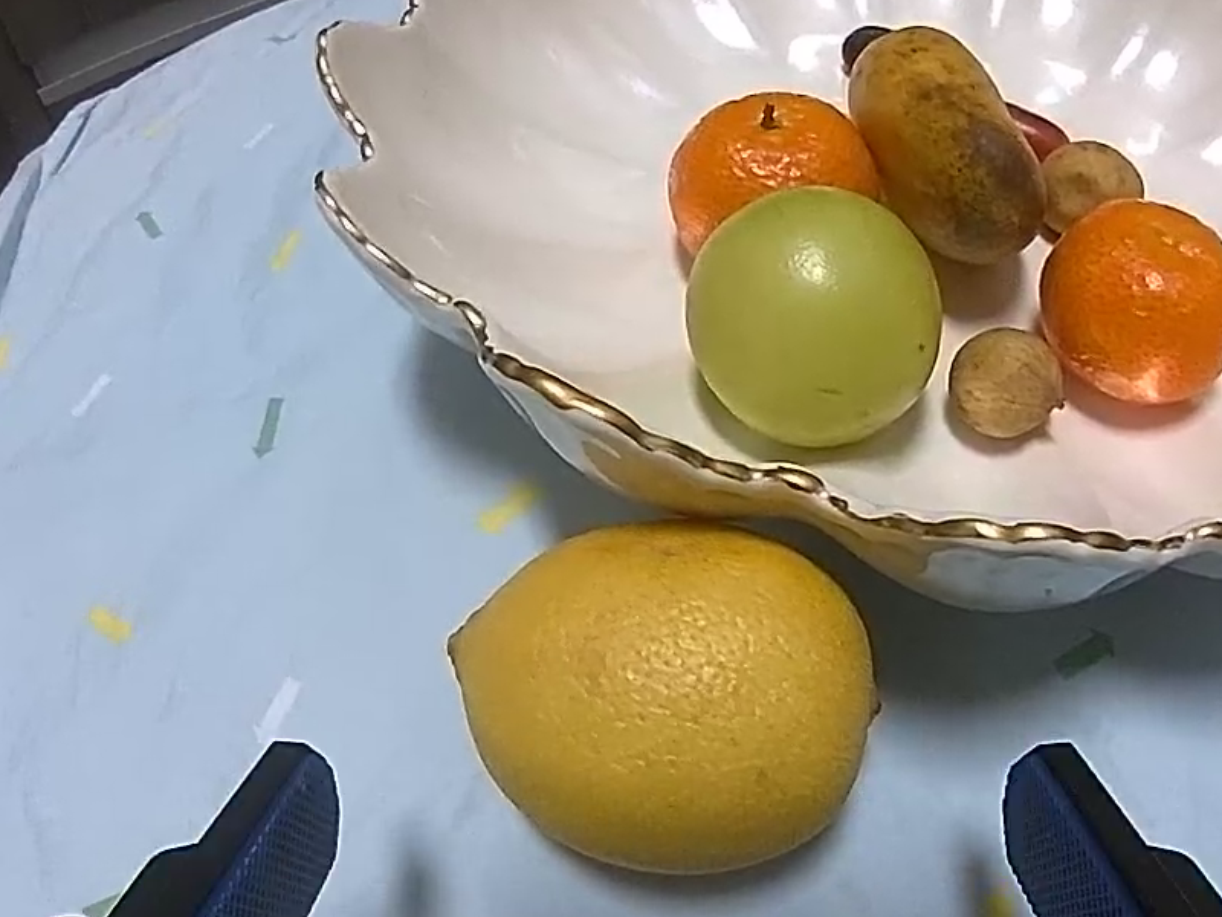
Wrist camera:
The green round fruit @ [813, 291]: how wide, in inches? 1.8
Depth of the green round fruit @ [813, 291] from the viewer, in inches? 6.1
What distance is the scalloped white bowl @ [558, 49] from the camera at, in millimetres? 237
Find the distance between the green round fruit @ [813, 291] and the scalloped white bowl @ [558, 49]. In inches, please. 5.3
